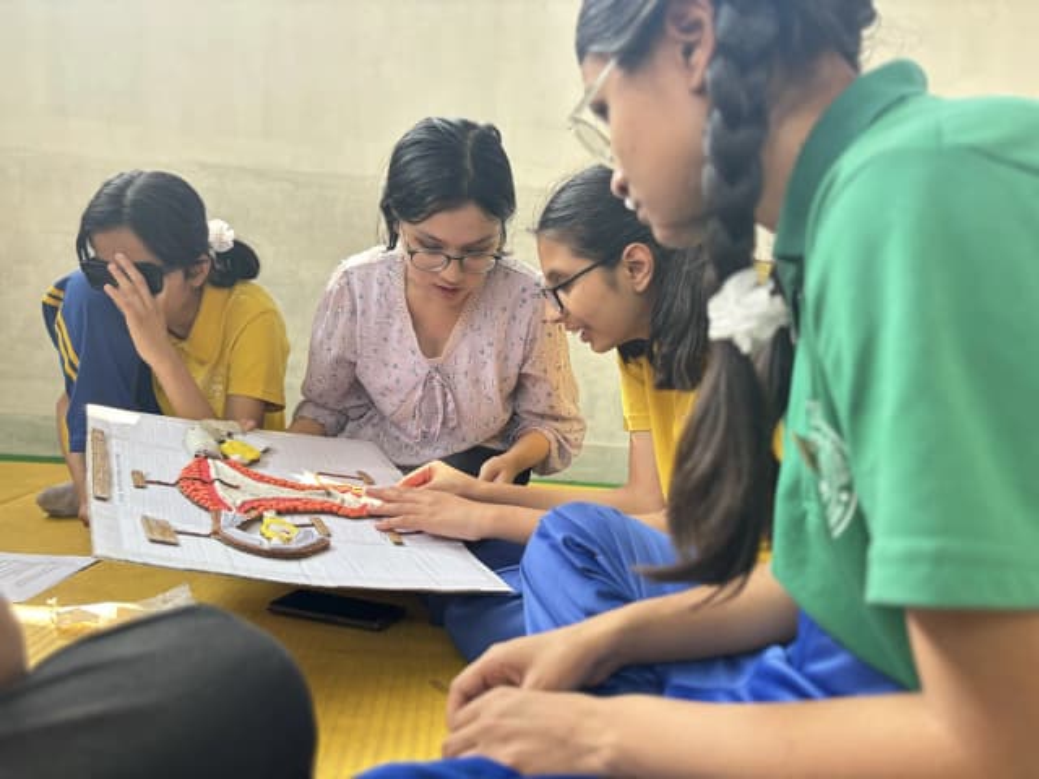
depth of the white hair scrunchie near [745, 312]
Report lengths in metres.

1.21 m

Along whichever side is longest, how long is the red braided cord element near [281, 505] (metres)?

0.24 m

what length is the eyeglasses on girl's face near [445, 258]
Report lengths in metres.

0.13 m

What's the actual width across the girl in yellow t-shirt near [161, 320] (metres)?

0.38 m

Which object has the greater depth, the girl in yellow t-shirt near [161, 320] or the red braided cord element near [281, 505]?

The girl in yellow t-shirt

